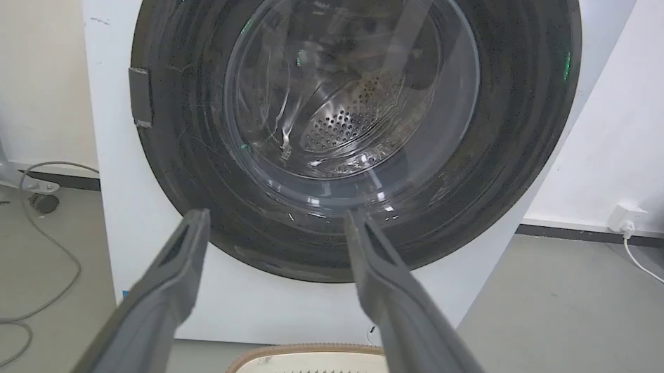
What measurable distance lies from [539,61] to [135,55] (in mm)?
431

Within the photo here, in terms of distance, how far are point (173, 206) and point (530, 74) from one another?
1.524 feet

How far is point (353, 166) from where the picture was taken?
528mm

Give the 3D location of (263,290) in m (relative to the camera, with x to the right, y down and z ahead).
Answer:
(-0.113, 0.171, 0.550)

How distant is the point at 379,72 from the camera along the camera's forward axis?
46.4 cm

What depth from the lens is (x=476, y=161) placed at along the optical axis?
1.545 ft

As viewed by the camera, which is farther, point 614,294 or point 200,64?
point 614,294

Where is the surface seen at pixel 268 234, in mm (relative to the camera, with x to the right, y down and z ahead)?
(-87, 67, 464)

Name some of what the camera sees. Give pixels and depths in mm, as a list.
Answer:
- plug [624, 218]: 1318 mm
- door [353, 112]: 492 mm

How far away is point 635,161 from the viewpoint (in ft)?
4.044

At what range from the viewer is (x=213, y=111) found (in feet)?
1.330

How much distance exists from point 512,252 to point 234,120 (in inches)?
41.33

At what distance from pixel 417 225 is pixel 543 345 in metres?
0.594

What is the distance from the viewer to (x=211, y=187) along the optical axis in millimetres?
419

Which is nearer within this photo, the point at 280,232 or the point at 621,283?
the point at 280,232

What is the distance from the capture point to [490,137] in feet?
1.498

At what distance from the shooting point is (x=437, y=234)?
49.2 centimetres

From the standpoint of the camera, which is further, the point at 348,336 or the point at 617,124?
the point at 617,124
